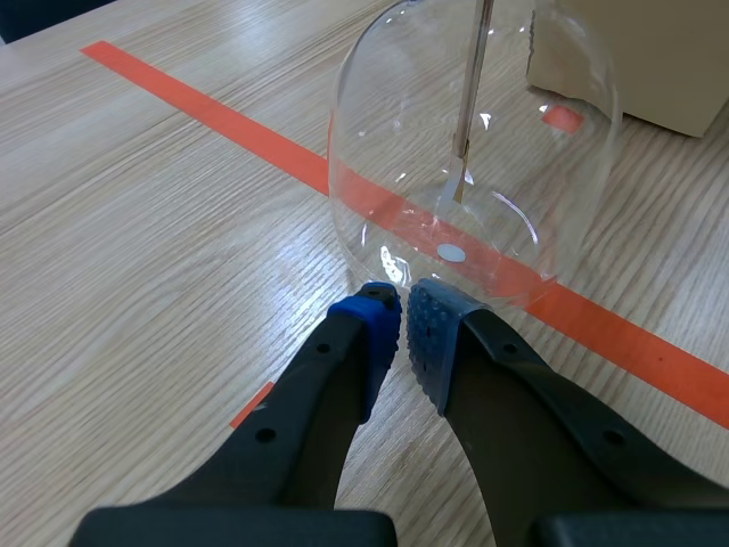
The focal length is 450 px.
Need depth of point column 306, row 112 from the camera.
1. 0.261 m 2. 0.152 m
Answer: 1. 0.261 m
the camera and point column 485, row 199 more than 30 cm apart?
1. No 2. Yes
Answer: 1. No
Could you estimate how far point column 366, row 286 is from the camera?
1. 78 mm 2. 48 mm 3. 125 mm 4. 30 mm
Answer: 3. 125 mm
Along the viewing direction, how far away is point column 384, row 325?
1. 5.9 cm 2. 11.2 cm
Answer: 2. 11.2 cm
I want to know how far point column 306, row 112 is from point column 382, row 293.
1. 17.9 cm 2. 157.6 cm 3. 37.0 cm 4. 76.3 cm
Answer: 1. 17.9 cm
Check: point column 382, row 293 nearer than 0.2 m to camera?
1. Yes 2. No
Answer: 1. Yes
